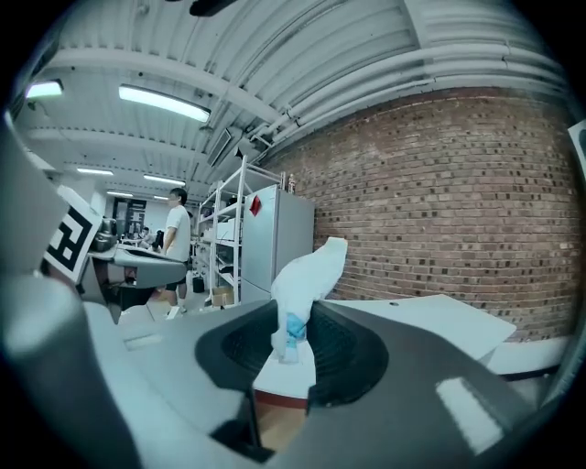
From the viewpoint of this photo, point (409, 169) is 847 mm away.
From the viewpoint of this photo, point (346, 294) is 1171 mm away.
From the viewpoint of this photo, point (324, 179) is 1418 mm away.
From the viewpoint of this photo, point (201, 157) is 2669 mm away.
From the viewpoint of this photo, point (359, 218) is 1144 mm away.
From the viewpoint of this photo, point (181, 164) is 2970 mm away.
